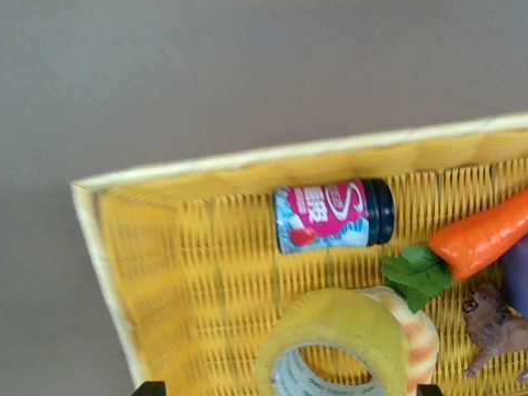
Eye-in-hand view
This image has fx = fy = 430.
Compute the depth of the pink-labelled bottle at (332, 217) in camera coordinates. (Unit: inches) 11 inches.
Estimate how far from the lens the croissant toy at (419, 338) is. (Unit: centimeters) 33 centimeters.
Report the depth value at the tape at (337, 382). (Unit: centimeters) 38 centimeters.
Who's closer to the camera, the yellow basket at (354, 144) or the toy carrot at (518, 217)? The yellow basket.
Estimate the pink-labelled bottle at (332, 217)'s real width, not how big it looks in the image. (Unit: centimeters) 4 centimeters.
